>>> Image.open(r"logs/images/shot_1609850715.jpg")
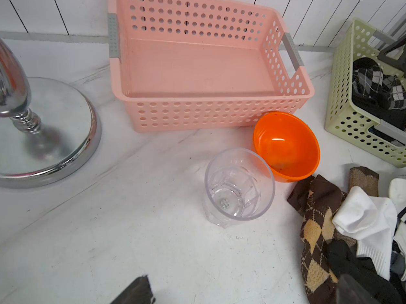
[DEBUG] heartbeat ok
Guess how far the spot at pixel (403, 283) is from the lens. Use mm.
291 millimeters.
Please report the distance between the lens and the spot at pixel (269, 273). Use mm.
283 millimeters.
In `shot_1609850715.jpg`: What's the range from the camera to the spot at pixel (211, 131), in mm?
368 millimeters.
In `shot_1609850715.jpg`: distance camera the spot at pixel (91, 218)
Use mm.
286 millimeters.
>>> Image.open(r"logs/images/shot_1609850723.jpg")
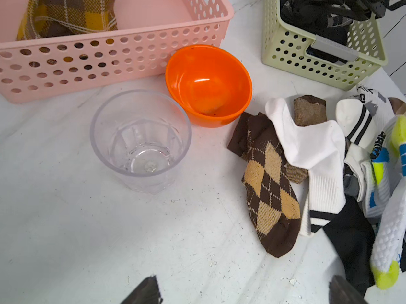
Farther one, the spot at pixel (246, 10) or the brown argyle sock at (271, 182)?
The spot at pixel (246, 10).
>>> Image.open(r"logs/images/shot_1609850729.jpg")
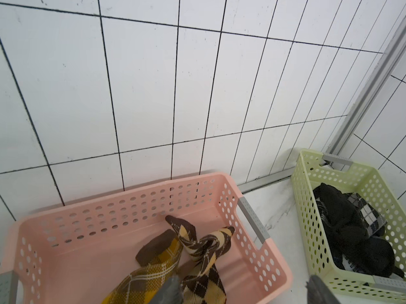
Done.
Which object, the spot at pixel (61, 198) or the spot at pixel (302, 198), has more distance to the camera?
The spot at pixel (302, 198).
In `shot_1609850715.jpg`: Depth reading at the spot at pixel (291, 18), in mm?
488 millimeters.
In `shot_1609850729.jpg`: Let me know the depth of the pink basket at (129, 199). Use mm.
349 millimeters.
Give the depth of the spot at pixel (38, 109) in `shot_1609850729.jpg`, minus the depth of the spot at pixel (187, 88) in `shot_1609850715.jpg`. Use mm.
-137 millimeters.
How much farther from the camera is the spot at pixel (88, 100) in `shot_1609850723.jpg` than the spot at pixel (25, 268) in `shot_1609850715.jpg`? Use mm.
47 millimeters.
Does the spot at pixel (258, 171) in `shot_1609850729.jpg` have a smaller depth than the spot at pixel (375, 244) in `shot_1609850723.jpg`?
No.
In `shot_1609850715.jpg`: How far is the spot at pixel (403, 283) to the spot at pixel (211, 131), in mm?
381 millimeters.
